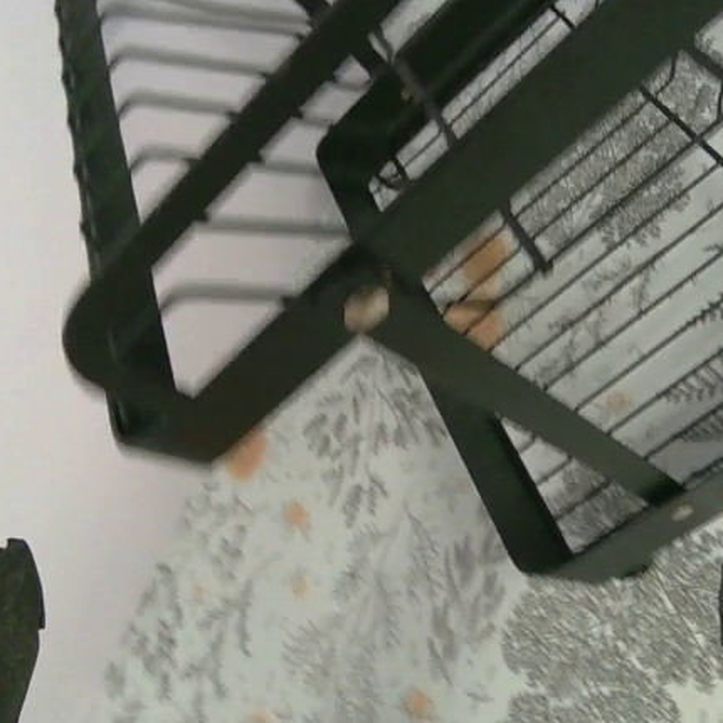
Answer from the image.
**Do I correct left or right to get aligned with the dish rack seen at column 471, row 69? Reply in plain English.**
right

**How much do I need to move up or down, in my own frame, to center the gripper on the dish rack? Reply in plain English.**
Just 0.9 inches up.

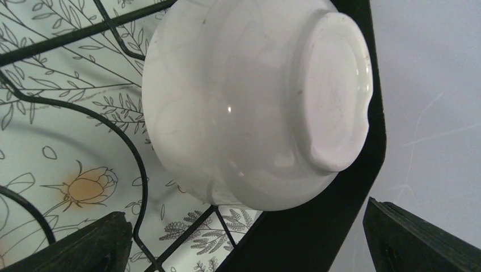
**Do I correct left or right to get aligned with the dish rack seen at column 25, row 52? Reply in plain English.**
left

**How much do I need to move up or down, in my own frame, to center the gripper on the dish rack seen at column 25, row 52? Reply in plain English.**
Just 2.4 inches up.

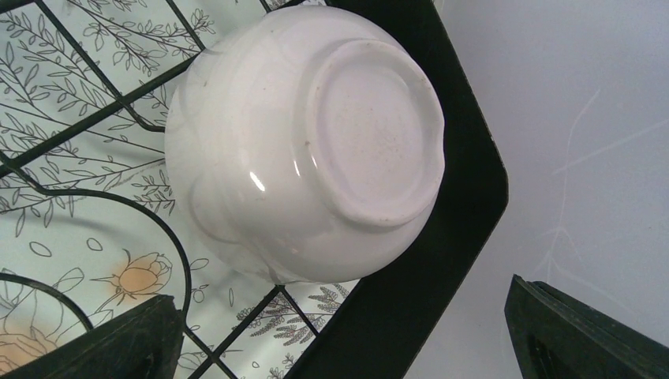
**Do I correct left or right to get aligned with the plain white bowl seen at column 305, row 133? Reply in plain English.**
left

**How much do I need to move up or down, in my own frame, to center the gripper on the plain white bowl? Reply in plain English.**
Just 1.8 inches up.

